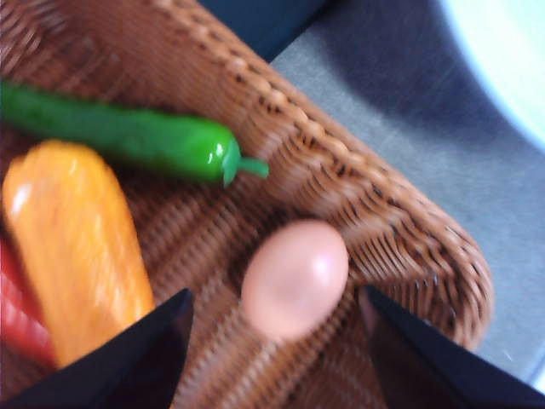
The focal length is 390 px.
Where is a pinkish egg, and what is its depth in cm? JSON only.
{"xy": [295, 276], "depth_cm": 17.3}
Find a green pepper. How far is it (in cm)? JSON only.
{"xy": [186, 146], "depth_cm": 18.2}
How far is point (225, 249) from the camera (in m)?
0.21
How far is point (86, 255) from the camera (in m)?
0.16
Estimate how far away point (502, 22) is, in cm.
25.5
